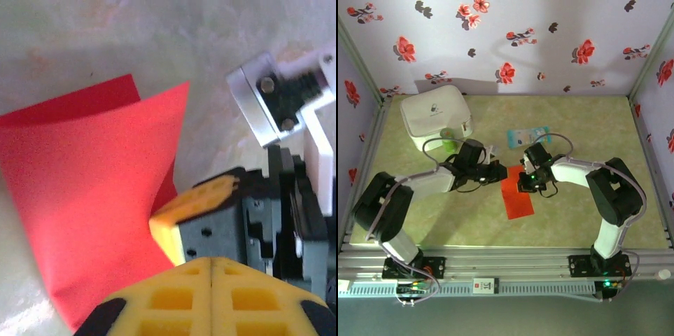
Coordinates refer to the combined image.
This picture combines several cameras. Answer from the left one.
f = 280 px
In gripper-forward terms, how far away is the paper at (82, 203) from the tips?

~2 inches

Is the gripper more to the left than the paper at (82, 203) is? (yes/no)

no

